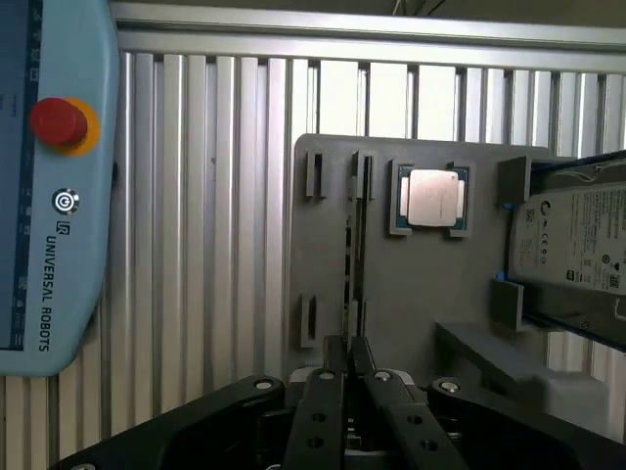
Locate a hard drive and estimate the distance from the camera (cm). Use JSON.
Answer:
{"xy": [577, 241], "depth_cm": 23.2}

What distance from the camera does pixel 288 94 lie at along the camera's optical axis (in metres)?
0.307

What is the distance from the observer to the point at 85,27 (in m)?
0.252

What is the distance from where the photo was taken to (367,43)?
307mm

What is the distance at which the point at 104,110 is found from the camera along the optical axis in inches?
10.10

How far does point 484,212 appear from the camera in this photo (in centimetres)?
30.6

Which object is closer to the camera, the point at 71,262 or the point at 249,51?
the point at 71,262

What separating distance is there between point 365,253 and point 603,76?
25.4cm

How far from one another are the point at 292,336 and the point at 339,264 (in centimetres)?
6.8

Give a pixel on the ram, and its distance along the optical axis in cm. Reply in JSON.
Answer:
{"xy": [350, 255], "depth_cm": 30.1}

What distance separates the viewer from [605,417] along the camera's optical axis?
171 millimetres

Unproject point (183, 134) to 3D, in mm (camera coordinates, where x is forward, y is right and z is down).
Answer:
(303, -102, -83)

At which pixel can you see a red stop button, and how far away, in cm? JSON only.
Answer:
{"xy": [58, 120], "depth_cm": 23.6}

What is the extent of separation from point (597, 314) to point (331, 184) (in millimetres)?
189

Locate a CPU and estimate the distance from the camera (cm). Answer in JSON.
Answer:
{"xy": [434, 197], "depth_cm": 28.9}

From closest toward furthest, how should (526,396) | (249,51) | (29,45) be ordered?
(526,396) → (29,45) → (249,51)

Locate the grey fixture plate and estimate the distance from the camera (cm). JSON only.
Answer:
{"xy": [421, 284], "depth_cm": 30.5}

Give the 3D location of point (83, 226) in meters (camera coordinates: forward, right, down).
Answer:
(0.257, -0.154, -0.009)

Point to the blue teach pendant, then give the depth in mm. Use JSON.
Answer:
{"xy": [89, 245], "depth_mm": 258}

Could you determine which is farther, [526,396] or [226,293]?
[226,293]

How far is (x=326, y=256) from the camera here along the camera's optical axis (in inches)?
11.85

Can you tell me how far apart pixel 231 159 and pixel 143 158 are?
0.225 ft

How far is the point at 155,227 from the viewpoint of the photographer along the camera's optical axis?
0.995 feet
